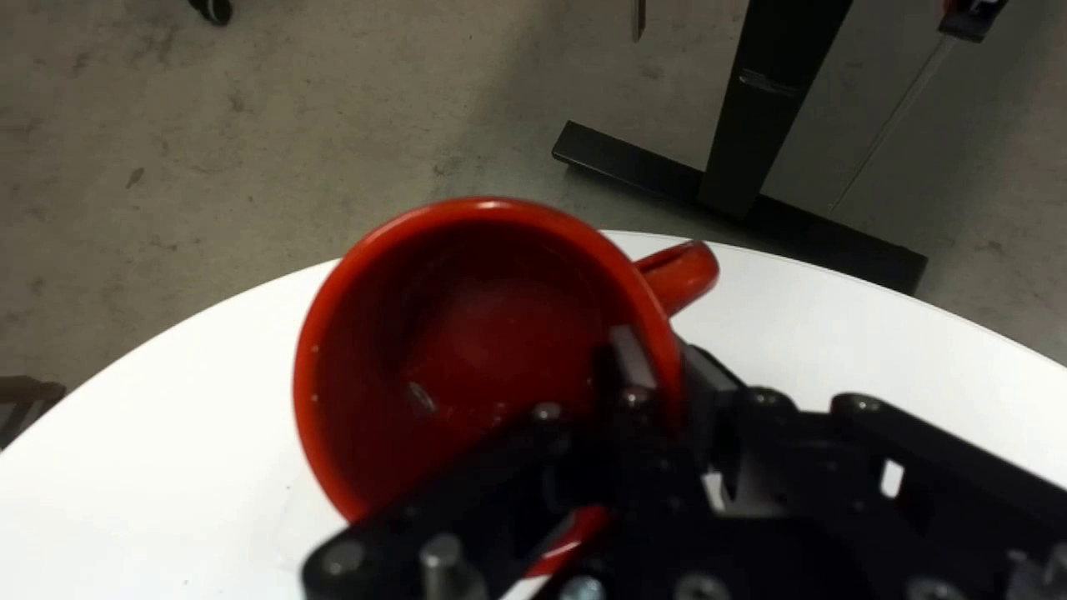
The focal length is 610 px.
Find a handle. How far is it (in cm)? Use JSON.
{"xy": [679, 269], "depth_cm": 18.4}
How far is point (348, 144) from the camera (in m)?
1.214
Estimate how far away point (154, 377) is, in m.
0.365
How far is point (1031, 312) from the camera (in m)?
0.964
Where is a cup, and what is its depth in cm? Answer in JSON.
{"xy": [472, 301], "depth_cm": 20.1}
